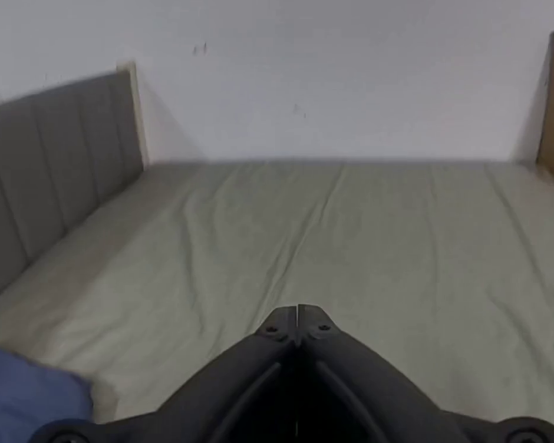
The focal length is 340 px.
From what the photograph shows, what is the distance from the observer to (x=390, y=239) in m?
0.68

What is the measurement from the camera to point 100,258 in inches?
26.40

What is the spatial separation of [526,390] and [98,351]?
60.6cm

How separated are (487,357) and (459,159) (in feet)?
2.88

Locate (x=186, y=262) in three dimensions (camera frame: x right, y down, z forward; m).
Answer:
(-0.179, 0.084, 0.653)

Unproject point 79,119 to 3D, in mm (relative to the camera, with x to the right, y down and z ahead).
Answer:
(-541, -258, 782)

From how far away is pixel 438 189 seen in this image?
0.87m

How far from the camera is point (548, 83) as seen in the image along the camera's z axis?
877mm

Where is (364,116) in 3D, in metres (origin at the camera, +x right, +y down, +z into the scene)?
(0.291, -0.344, 1.048)

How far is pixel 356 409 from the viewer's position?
6.7 cm

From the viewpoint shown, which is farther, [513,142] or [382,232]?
[513,142]

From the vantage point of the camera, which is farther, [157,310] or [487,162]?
[487,162]

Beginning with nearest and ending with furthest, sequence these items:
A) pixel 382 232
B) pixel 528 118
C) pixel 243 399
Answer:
pixel 243 399, pixel 382 232, pixel 528 118

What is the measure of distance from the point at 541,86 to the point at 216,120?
1198mm

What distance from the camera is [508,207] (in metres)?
0.75

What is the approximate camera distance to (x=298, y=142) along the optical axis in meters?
1.12

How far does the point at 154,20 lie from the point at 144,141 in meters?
0.44

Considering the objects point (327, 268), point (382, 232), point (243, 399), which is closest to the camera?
point (243, 399)

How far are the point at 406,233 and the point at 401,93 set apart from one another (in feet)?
1.80

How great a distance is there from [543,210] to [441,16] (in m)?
0.67

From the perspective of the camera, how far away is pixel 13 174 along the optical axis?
58.0 centimetres

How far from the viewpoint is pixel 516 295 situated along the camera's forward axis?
485 millimetres

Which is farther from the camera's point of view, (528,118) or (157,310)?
(528,118)
